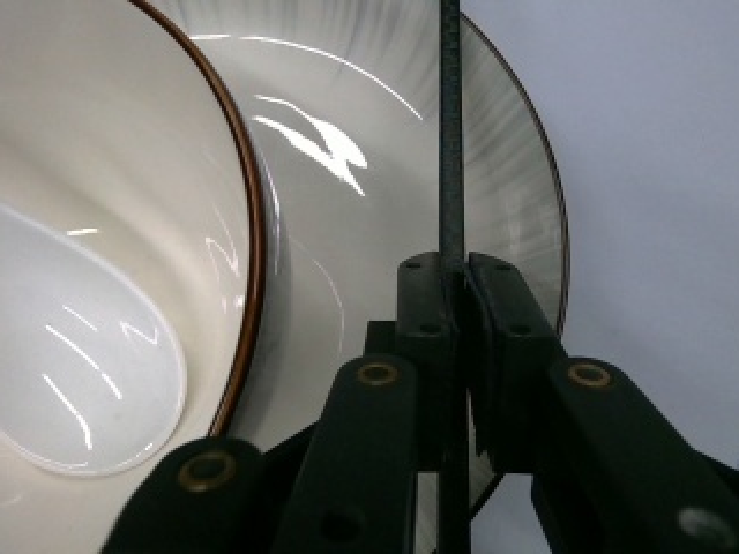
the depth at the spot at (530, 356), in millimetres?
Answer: 74 mm
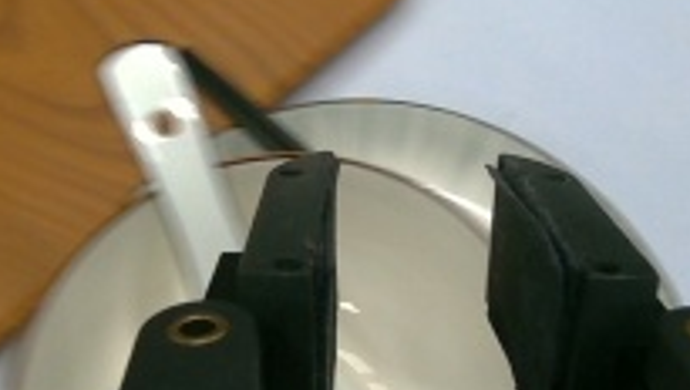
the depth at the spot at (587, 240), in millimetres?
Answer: 82 mm
